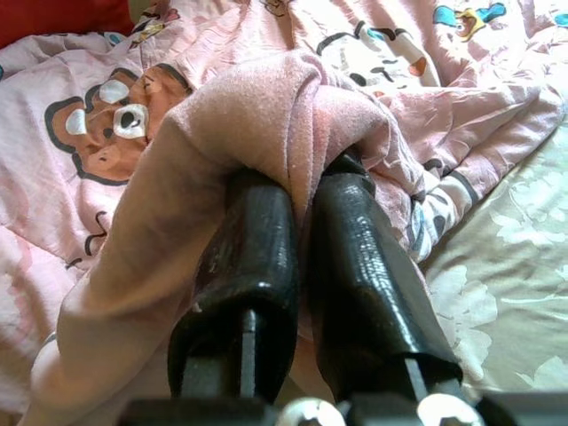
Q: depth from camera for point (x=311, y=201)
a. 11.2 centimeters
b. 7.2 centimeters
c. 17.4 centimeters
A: b
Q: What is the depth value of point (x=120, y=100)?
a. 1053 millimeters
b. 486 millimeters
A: b
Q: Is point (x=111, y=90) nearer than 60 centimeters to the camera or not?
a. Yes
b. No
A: a
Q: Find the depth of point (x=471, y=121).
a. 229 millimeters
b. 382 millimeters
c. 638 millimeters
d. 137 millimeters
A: b
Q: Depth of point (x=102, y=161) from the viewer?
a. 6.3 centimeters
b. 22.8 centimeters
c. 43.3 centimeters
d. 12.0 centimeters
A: c
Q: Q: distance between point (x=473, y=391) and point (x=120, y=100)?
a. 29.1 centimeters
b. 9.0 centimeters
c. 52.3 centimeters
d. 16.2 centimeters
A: c
